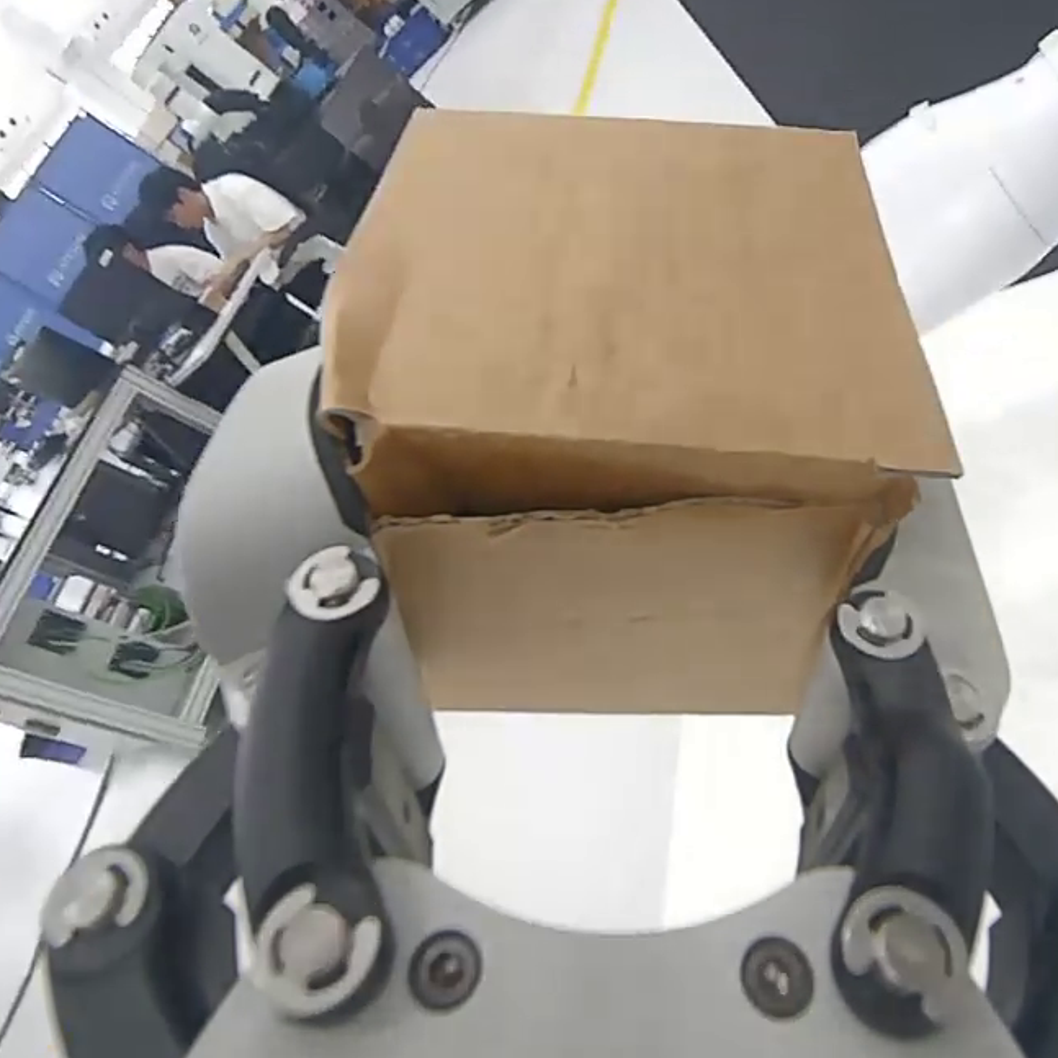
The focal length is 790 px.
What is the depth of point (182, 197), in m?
3.16
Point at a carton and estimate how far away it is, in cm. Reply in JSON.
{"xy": [623, 291], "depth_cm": 11.6}
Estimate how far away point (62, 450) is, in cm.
309.2
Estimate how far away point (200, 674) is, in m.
2.93
